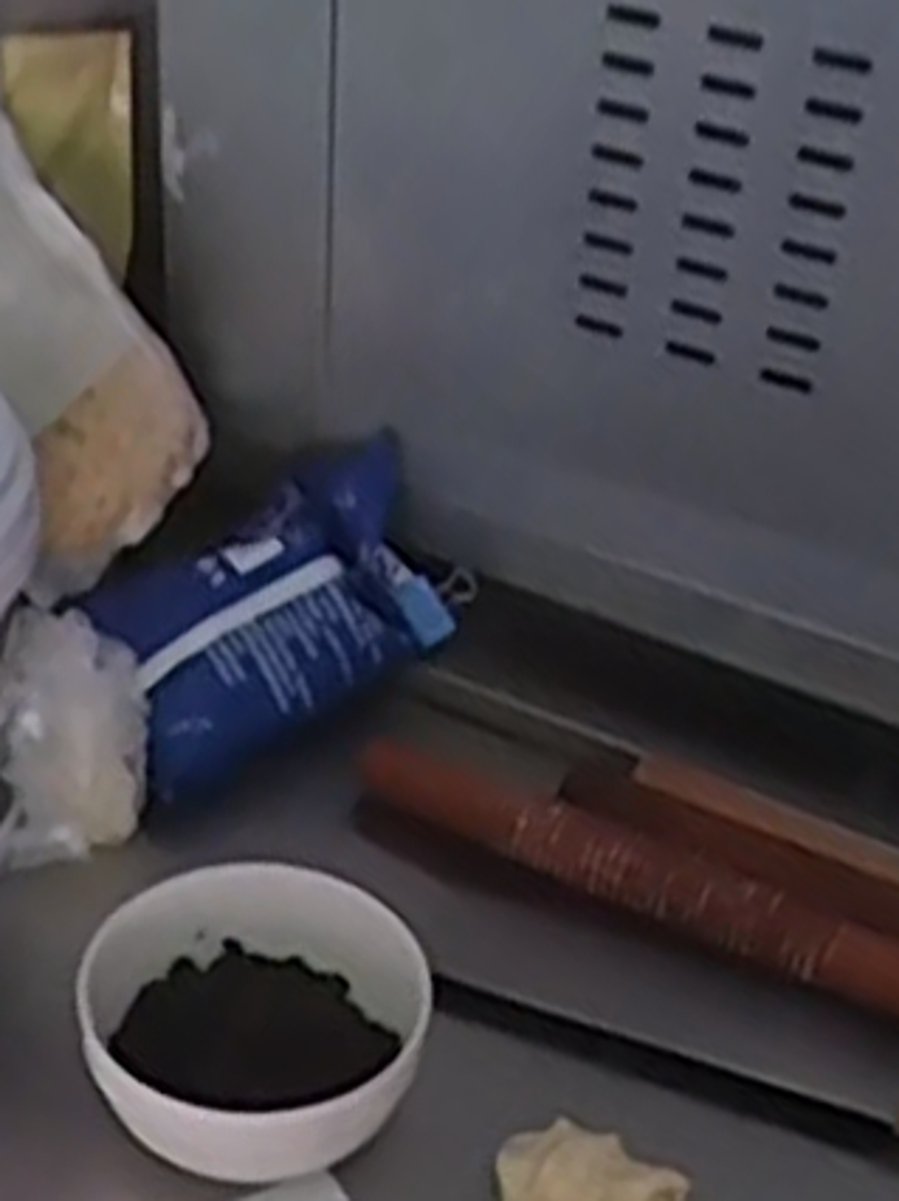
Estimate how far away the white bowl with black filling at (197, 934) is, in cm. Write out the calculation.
Edges: (76, 1018), (431, 1018)
Actual size ≈ 13.4 cm
Apparent size = 431 - 76 = 355 px
Focal length ≈ 1930 px
Distance from the camera = focal length · actual size / apparent size = 1930 · 13.4 / 355 = 72.9 cm
